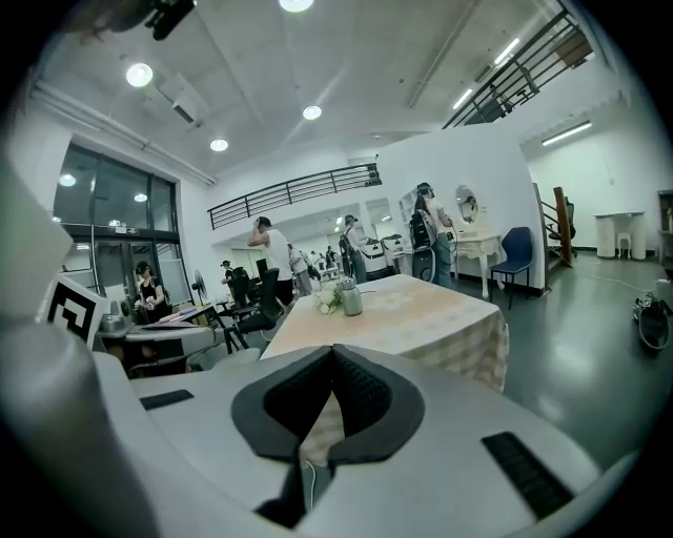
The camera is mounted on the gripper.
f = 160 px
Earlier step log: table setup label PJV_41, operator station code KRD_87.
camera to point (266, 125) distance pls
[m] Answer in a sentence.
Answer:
I'd estimate 3.66 m.
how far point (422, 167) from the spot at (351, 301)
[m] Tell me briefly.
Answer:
Approximately 3.38 m.
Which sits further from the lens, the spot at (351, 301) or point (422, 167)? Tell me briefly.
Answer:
Probably point (422, 167).
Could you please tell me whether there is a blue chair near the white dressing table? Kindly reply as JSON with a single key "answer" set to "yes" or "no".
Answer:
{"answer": "yes"}
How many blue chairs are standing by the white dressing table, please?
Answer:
One blue chair
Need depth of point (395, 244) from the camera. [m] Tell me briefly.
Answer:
About 4.03 m.
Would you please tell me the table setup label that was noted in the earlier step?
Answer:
PJV_41
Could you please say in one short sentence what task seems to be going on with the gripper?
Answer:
The open gripper seems to be approaching a table with a cloth, a container and flowers on it.
